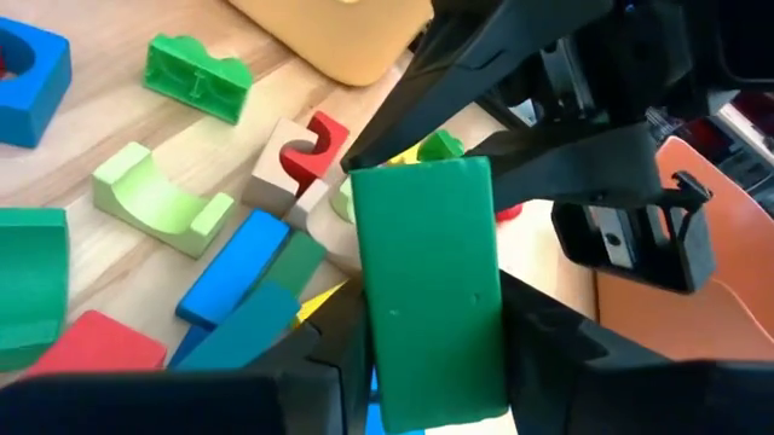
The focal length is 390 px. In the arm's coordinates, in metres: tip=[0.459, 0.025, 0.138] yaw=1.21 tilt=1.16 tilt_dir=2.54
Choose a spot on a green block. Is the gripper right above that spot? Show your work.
Green block: pixel (423, 203)
Where the gripper would land: (277, 413)
Offset right in the image ~ -0.020 m (as if seen from straight overhead; perspective puts the point's pixel right of the landing spot)
Offset up in the image ~ -0.002 m
Image right, in the arm's axes = (cos(yaw), sin(yaw)) = (cos(1.21), sin(1.21)) = (0.353, 0.936)
Image up, in the arm's axes = (-sin(yaw), cos(yaw)) = (-0.936, 0.353)
Move = offset right * image right + offset up * image up = -0.020 * (0.353, 0.936) + (-0.002) * (-0.936, 0.353) = (-0.005, -0.019) m
Target = tip + move = (0.459, 0.025) + (-0.005, -0.019) = (0.454, 0.006) m
Distance to move = sqrt((-0.005)**2 + (-0.019)**2) = 0.01965 m
Lined up (within 0.02 m)? 0.01965 < 0.02, so yes
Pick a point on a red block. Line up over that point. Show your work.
Red block: pixel (100, 346)
Where the gripper would land: (277, 413)
Offset right in the image ~ -0.077 m
Offset up in the image ~ -0.005 m (as if seen from straight overhead; perspective puts the point's pixel above the landing spot)
Image right, in the arm's axes = (cos(yaw), sin(yaw)) = (cos(1.21), sin(1.21)) = (0.353, 0.936)
Image up, in the arm's axes = (-sin(yaw), cos(yaw)) = (-0.936, 0.353)
Move = offset right * image right + offset up * image up = -0.077 * (0.353, 0.936) + (-0.005) * (-0.936, 0.353) = (-0.023, -0.074) m
Target = tip + move = (0.459, 0.025) + (-0.023, -0.074) = (0.436, -0.049) m
Distance to move = sqrt((-0.023)**2 + (-0.074)**2) = 0.077 m
Lined up before moving (within 0.02 m)? 0.077 >= 0.02, so no
